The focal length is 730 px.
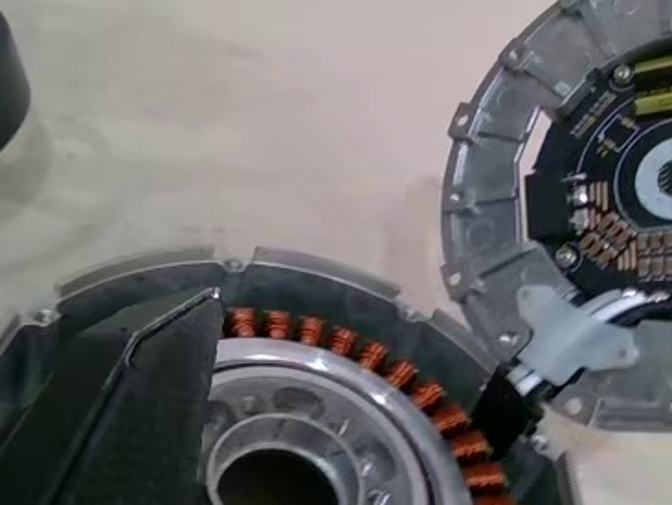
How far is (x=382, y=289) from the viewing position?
157 millimetres

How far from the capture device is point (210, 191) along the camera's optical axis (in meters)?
0.21

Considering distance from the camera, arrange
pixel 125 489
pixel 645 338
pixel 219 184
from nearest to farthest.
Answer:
pixel 125 489 < pixel 645 338 < pixel 219 184

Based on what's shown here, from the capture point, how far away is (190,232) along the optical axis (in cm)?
19.9

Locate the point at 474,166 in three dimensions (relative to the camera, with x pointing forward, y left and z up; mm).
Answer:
(140, -27, 17)

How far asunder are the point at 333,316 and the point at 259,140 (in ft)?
0.33

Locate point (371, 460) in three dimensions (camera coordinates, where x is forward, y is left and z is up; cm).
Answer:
(12.3, -0.6, -3.5)

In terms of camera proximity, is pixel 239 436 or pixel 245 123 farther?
pixel 245 123

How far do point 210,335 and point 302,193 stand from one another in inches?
5.04

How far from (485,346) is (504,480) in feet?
0.08

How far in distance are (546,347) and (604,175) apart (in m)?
0.03

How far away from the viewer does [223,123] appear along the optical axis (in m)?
0.24

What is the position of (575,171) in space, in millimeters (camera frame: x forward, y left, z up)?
(130, -44, 15)

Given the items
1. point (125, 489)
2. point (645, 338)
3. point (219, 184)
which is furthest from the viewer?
point (219, 184)

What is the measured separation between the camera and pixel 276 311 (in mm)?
149

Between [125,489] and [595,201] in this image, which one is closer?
[125,489]

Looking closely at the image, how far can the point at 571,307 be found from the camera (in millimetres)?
123

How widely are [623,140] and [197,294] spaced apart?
8.0cm

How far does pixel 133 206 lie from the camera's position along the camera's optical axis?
20.3 centimetres

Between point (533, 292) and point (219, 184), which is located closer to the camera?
point (533, 292)

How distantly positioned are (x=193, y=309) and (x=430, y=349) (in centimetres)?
6.5

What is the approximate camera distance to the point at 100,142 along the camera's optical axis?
0.22m

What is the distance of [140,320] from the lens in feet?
0.27
